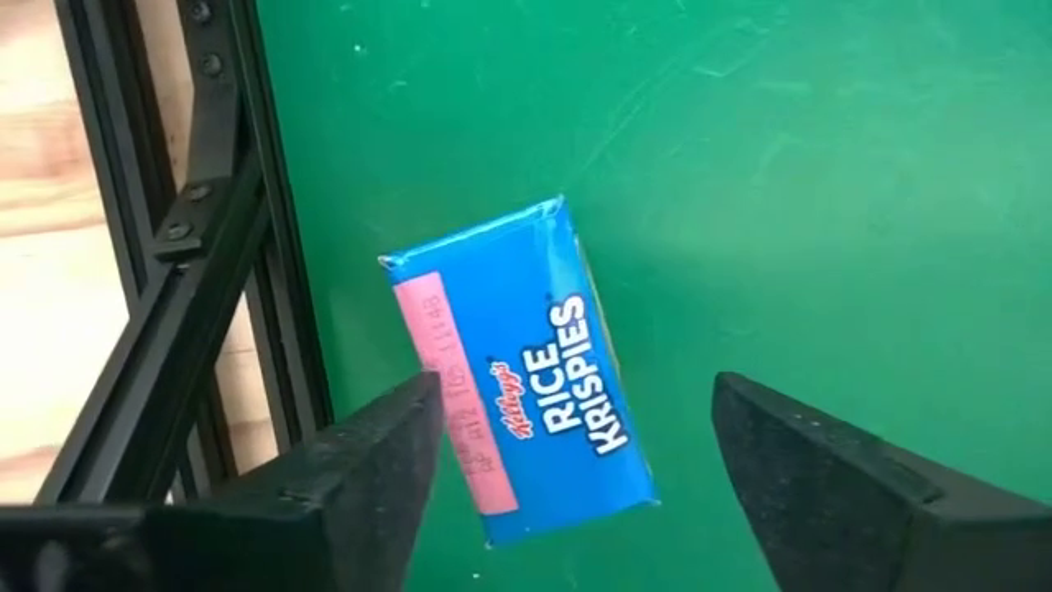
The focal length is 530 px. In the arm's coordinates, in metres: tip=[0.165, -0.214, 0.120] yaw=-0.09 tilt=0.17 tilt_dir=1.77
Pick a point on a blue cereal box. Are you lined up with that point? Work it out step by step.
Blue cereal box: at (495, 293)
Spot straight below the gripper: (579, 385)
Gap right in the image ≈ -0.018 m
Gap up in the image ≈ 0.020 m
Image right, in the arm's axes = (cos(yaw), sin(yaw)) = (cos(-0.09), sin(-0.09)) = (0.996, -0.090)
Image up, in the arm's axes = (-sin(yaw), cos(yaw)) = (0.090, 0.996)
Move = gap right * image right + gap up * image up = -0.018 * (0.996, -0.090) + 0.020 * (0.090, 0.996) = (-0.016, 0.022) m
New position = tip + move = (0.165, -0.214) + (-0.016, 0.022) = (0.149, -0.192) m
Length of the move = sqrt((-0.016)^2 + 0.022^2) = 0.027 m
Lined up (within 0.02 m)? 0.027 >= 0.02, so no
